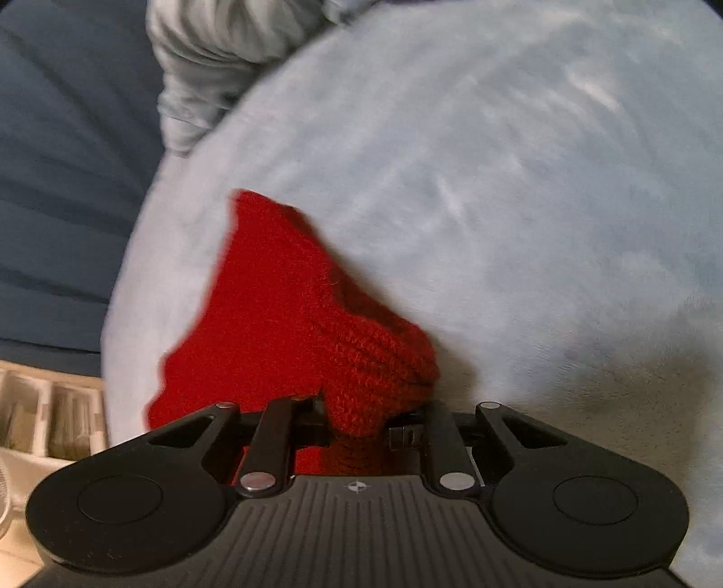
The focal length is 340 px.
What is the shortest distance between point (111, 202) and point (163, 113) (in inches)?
20.79

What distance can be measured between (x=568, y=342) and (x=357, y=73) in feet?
1.01

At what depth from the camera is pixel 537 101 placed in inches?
5.78

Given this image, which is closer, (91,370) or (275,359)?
(275,359)

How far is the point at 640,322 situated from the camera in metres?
0.10

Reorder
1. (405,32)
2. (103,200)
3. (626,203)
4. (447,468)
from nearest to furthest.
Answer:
(447,468), (626,203), (405,32), (103,200)

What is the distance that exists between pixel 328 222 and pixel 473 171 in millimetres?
117

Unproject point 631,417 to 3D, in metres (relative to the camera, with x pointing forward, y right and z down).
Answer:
(0.096, 0.105, 0.041)

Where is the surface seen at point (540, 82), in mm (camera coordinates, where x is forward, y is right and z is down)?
(146, 106, -139)

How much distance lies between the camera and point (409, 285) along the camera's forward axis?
0.611 ft

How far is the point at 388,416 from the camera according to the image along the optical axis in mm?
107

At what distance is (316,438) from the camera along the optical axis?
0.10 m

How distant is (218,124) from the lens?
23.34 inches

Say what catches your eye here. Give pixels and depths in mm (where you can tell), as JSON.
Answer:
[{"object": "grey cloth", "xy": [204, 73], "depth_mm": 450}, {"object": "red garment", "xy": [289, 317]}, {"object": "fleece", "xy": [497, 181], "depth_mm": 159}]

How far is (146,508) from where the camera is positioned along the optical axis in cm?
4.3

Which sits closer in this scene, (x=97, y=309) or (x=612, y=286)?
(x=612, y=286)

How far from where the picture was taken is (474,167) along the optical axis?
17.1 cm

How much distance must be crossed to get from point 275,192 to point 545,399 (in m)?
0.30
